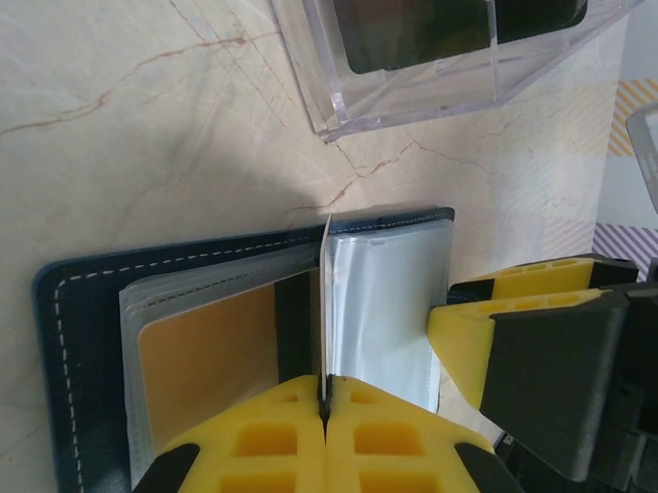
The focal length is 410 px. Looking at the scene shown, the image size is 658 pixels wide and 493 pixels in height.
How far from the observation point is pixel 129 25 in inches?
3.01

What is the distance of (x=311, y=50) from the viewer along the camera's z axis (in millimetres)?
110

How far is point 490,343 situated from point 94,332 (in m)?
0.12

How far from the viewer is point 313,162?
0.12 meters

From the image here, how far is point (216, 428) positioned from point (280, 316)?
0.05 metres

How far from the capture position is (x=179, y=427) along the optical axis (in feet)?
0.31

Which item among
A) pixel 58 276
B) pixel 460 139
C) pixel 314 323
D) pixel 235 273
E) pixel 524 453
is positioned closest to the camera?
pixel 58 276

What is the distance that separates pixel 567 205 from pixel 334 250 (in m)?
0.32

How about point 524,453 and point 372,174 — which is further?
point 524,453

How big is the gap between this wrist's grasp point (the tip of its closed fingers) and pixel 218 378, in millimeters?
29

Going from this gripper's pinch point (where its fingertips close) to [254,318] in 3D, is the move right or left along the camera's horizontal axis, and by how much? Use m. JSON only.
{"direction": "left", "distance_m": 0.019}

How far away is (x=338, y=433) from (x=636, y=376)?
0.359 ft

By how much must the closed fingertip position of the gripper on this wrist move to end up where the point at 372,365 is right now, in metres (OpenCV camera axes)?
(0.017, 0.008, 0.055)

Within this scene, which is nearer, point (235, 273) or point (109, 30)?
point (109, 30)

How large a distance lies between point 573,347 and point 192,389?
0.11 m

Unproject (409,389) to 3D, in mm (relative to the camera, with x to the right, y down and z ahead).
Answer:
(37, 61, 172)

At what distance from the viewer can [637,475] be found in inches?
4.98

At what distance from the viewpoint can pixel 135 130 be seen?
81 millimetres

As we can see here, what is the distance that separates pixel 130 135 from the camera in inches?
3.16

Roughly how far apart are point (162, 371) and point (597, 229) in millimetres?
602

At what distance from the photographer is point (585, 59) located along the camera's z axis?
0.31 m

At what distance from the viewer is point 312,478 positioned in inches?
2.12

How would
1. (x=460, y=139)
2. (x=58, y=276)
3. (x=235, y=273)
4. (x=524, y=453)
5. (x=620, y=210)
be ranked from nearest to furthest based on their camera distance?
(x=58, y=276), (x=235, y=273), (x=460, y=139), (x=524, y=453), (x=620, y=210)

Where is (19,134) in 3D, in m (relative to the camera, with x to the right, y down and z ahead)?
(-0.051, -0.019, 0.067)

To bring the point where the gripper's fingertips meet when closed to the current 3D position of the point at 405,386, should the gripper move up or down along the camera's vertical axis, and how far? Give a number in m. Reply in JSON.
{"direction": "down", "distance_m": 0.023}

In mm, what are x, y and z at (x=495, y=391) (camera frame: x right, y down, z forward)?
(60, 50, 139)

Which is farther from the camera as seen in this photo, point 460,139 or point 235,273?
point 460,139
